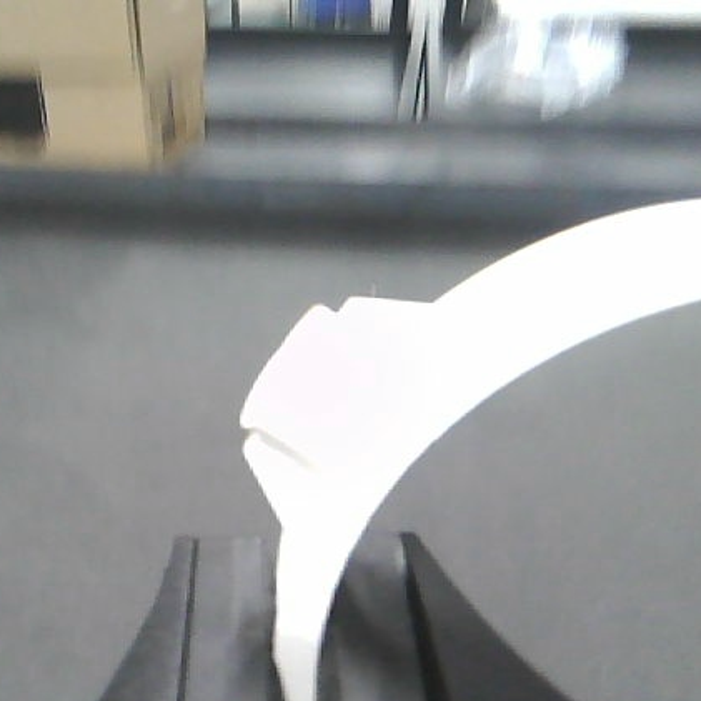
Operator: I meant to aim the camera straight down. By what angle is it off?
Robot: About 55 deg
